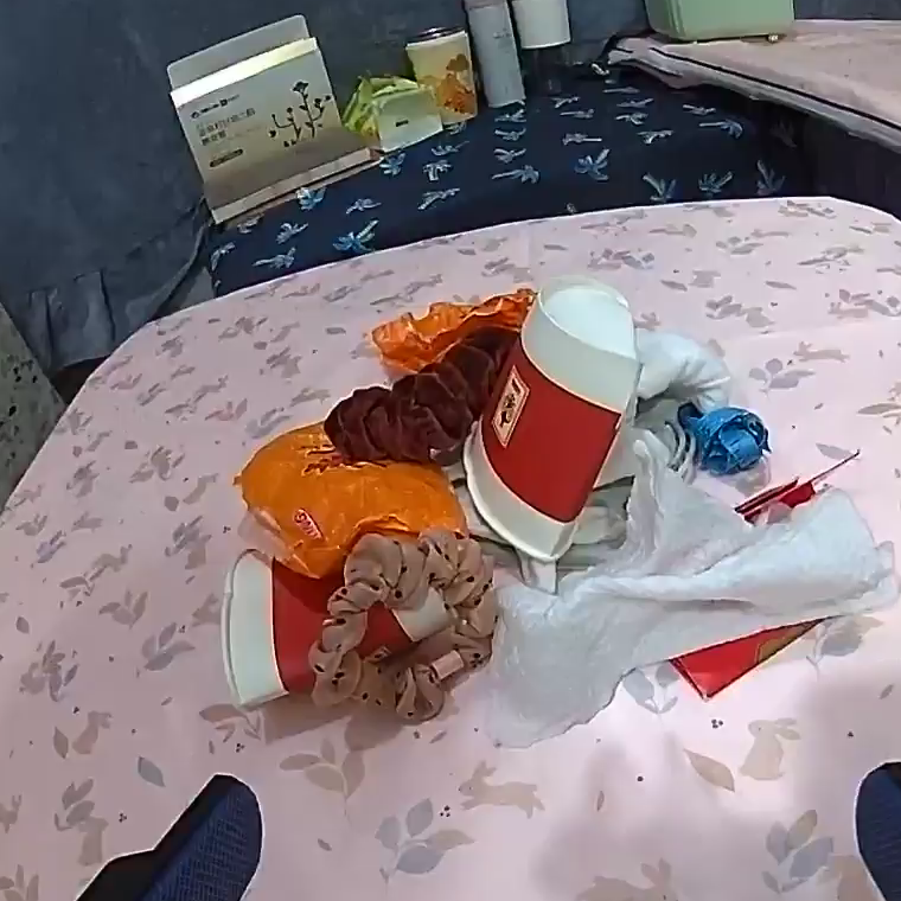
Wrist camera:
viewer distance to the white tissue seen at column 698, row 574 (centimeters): 22
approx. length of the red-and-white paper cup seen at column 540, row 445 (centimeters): 10
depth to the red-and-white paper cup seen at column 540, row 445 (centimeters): 25
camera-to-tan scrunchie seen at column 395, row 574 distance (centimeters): 24
